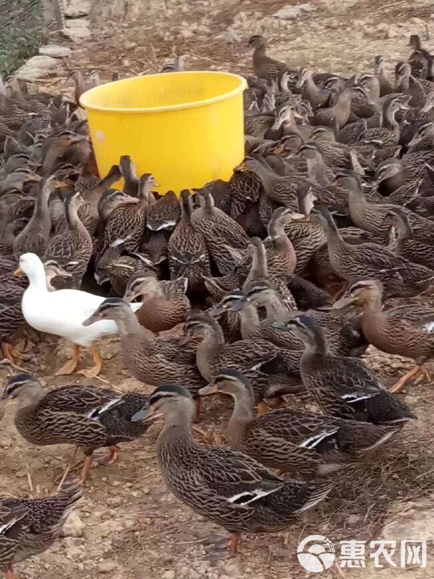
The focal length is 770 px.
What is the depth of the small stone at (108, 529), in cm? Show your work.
Edge pixels: (98, 533), (119, 523)
Real span ≈ 12.9 cm
Apparent span = √((119 - 98)² + (533 - 523)²) = 23 px
Distance from the camera = focal length · real span / apparent span = 770 · 12.9 / 23 = 431.9 cm
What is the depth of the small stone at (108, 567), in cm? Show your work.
Edge pixels: (97, 567), (117, 566)
Real span ≈ 10.5 cm
Apparent span = √((117 - 97)² + (567 - 566)²) = 20 px
Distance from the camera = focal length · real span / apparent span = 770 · 10.5 / 20 = 404.2 cm
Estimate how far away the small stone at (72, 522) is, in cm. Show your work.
Edge pixels: (75, 510), (75, 537)
Real span ≈ 15.1 cm
Apparent span = 537 - 510 = 27 px
Distance from the camera = focal length · real span / apparent span = 770 · 15.1 / 27 = 430.6 cm
